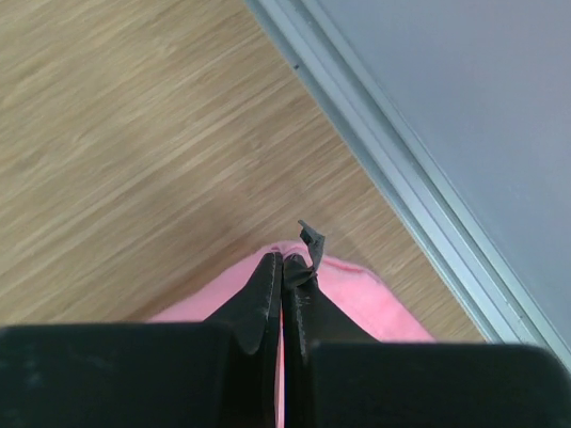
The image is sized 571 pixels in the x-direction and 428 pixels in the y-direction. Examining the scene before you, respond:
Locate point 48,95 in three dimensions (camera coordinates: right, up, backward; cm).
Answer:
(-14.3, 7.2, -25.3)

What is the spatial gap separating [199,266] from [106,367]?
22.0cm

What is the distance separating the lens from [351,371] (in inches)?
1.28

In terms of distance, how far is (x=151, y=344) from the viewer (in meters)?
0.034

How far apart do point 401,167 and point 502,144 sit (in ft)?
0.245

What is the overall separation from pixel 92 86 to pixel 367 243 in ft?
0.637

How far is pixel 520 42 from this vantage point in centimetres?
19.1

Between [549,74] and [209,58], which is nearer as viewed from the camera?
[549,74]

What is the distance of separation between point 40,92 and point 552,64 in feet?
0.907

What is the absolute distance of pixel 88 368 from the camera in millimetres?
33

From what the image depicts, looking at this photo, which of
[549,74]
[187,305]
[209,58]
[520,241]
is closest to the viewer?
[549,74]

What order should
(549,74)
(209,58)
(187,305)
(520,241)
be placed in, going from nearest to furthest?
(549,74) < (187,305) < (209,58) < (520,241)

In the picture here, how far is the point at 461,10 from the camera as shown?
209mm

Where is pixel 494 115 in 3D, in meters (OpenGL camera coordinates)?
(0.119, 0.056, -0.235)

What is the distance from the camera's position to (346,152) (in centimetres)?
26.2

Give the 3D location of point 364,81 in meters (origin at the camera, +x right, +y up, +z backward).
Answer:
(0.057, 0.096, -0.302)

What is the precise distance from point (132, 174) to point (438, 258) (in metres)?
0.202

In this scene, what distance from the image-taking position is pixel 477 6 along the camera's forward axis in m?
0.200

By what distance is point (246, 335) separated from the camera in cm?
7.9

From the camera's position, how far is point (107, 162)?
25.1 centimetres

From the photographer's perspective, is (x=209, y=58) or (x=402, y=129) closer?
(x=209, y=58)

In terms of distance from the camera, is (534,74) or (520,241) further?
(520,241)

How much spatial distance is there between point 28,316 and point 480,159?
0.292 meters
